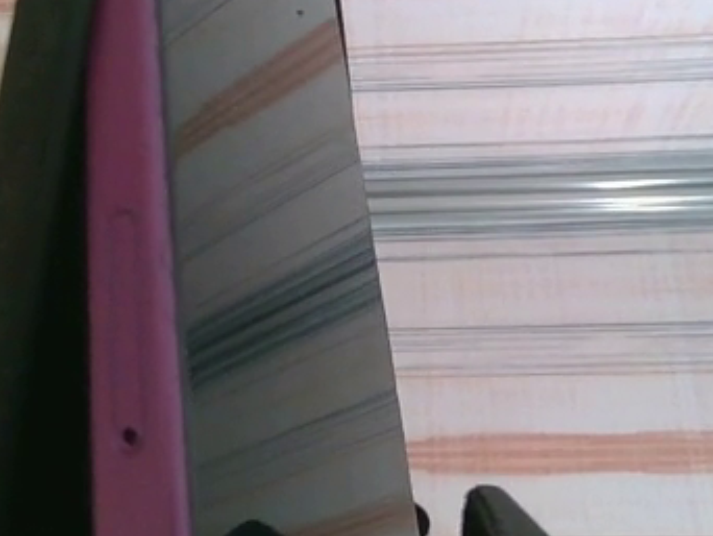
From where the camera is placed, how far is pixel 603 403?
0.754m

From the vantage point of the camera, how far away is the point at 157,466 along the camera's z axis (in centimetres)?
6.4

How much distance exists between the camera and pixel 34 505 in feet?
0.213

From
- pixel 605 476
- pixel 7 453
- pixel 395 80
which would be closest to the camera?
pixel 7 453

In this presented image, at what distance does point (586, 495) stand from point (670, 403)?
4.58 inches

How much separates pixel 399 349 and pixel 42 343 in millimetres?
723

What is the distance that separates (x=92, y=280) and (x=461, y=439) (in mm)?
708

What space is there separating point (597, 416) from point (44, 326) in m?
0.738

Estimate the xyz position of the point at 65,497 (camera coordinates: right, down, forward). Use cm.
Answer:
(-2.4, 1.9, 6.8)

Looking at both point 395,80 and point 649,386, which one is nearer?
point 395,80

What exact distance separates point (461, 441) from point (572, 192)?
26.9 cm

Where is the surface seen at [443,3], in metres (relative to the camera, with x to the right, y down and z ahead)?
(0.064, -0.195, 0.598)

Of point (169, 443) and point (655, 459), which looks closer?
point (169, 443)

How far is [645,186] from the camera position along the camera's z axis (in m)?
0.810

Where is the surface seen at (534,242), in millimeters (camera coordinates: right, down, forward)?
(177, -25, 817)

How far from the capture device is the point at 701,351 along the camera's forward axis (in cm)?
76.9

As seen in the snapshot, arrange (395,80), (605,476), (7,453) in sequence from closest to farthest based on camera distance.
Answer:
(7,453)
(395,80)
(605,476)

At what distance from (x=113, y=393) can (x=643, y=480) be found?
0.737 m

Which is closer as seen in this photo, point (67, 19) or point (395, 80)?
point (67, 19)

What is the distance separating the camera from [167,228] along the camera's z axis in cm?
6.8

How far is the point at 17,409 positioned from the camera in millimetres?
64

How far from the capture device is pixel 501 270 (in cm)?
80.8

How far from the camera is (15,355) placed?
64 mm
